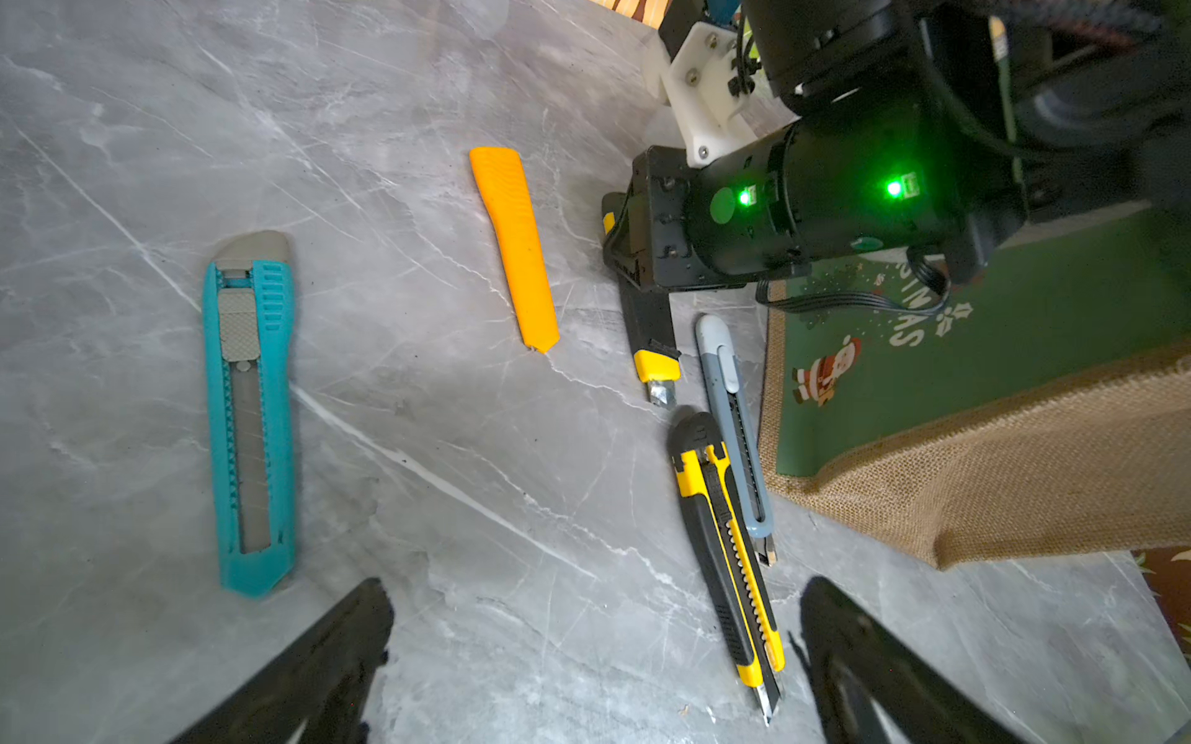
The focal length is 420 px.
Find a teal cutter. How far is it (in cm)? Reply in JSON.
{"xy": [250, 277], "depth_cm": 20.0}
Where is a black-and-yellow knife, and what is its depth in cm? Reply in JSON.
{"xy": [726, 553], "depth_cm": 24.7}
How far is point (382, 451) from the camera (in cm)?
20.6
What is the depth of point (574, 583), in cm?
22.0
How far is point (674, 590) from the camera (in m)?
0.241
